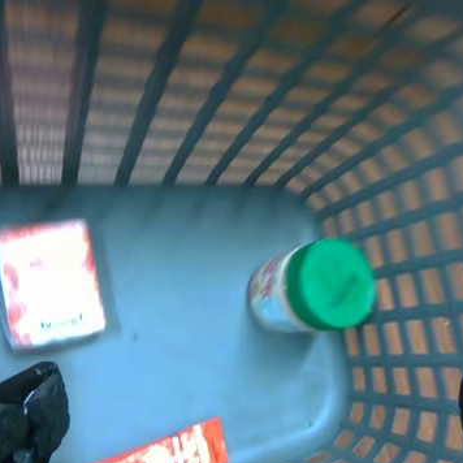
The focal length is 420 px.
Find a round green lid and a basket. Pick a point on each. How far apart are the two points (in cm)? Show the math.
Round green lid: pixel (330, 284), depth ≈ 29.9 cm
Basket: pixel (394, 125), depth ≈ 29.5 cm
Difference across the image ≈ 12.0 cm
Depth difference = 29.9 − 29.5 = 0.4 cm
Total distance = √(difference across the image² + depth difference²) = √(12.0² + 0.4²) = 12.0 cm
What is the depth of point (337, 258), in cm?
30.7
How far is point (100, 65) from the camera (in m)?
0.198
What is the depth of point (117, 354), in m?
0.302
